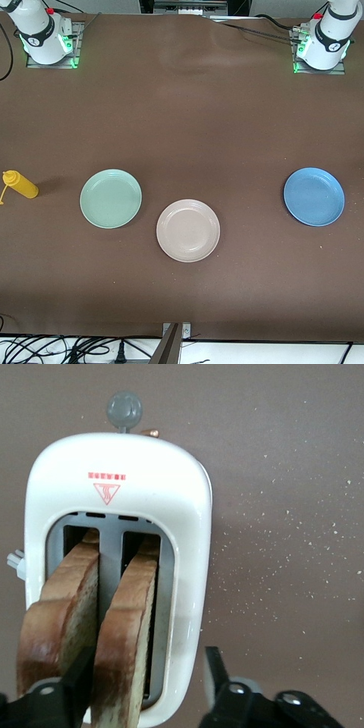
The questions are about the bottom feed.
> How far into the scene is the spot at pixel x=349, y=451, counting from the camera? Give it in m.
Around 0.32 m
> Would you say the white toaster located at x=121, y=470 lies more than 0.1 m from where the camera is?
Yes
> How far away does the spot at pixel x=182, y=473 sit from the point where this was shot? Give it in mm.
Around 181 mm
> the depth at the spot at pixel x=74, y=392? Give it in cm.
Around 32 cm
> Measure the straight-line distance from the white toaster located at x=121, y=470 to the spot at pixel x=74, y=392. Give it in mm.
Around 209 mm
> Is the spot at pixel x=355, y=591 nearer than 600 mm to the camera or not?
Yes
